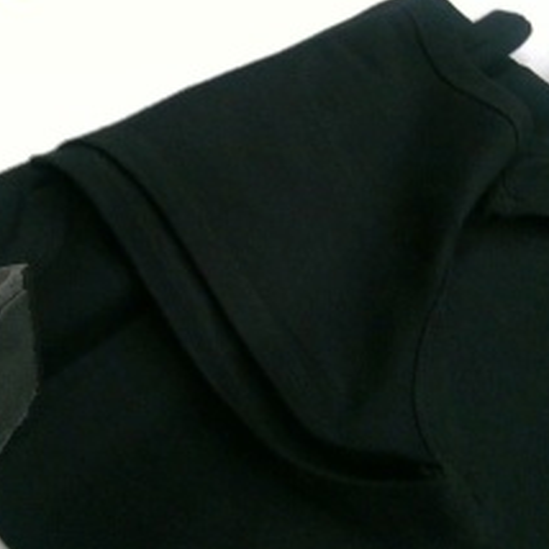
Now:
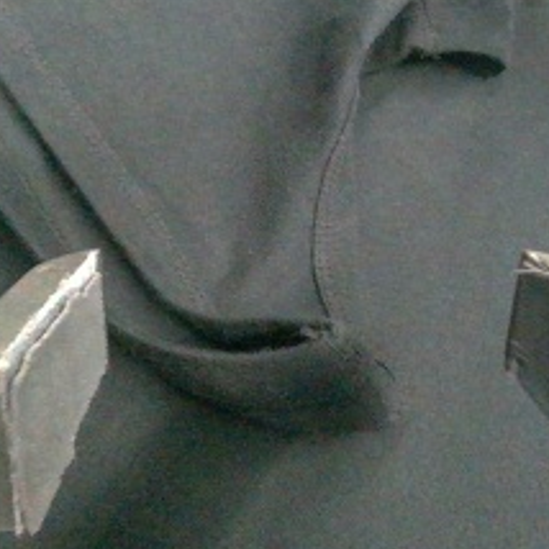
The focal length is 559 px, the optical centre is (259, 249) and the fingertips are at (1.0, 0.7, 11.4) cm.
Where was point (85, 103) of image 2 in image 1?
[242, 262]
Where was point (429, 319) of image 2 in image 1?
[508, 453]
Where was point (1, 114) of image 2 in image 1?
[184, 272]
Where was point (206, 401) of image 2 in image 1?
[333, 514]
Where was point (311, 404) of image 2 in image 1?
[420, 525]
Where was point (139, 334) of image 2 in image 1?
[287, 457]
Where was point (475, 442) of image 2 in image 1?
out of view
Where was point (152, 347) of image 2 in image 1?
[300, 468]
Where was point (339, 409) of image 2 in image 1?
[444, 531]
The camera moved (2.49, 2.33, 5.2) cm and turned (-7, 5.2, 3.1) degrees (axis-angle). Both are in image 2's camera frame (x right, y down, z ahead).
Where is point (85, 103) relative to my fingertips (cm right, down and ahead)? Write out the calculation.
Same point in image 1: (242, 262)
Lens distortion: small
Corrected for the turn = (242, 262) rotated by (7, -5.2, -3.1) degrees = (190, 196)
Parallax in x = 190 - 85 = 105 px
Pixels from centre = 190 - 259 = -69 px
Depth = (focal length × move right - pixels from centre × move ahead) / parallax = (559 × 2.49 - (-69) × 5.2) / 105 = (1391.91 - (-358.8)) / 105 = 1750.71 / 105 = 16.7 cm
Right of the camera = (x - centre x) × depth / focal length = (85 - 259) × 16.7 / 559 = -5.2 cm
Down from the camera = (y - centre y) × depth / focal length = (103 - 249) × 16.7 / 559 = -4.4 cm
Offset = (right, down, depth) - fingertips = (-5.2, -4.4, 16.7) - (1.0, 0.7, 11.4) = (-6.2, -5.1, 5.3) cm
Between the fingers? no
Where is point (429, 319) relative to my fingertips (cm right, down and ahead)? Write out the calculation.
Same point in image 1: (508, 453)
Lens distortion: small
Corrected for the turn = (508, 453) rotated by (7, -5.2, -3.1) degrees = (450, 362)
Parallax in y = 362 - 319 = 43 px
Pixels from centre = 362 - 249 = 113 px
Depth = (focal length × move down - pixels from centre × move ahead) / parallax = (559 × 2.33 - 113 × 5.2) / 43 = (1302.47 - 587.6) / 43 = 714.87 / 43 = 16.6 cm
Right of the camera = (x - centre x) × depth / focal length = (429 - 259) × 16.6 / 559 = 5.0 cm
Down from the camera = (y - centre y) × depth / focal length = (319 - 249) × 16.6 / 559 = 2.1 cm
Offset = (right, down, depth) - fingertips = (5.0, 2.1, 16.6) - (1.0, 0.7, 11.4) = (4.0, 1.4, 5.2) cm
Between the fingers? no
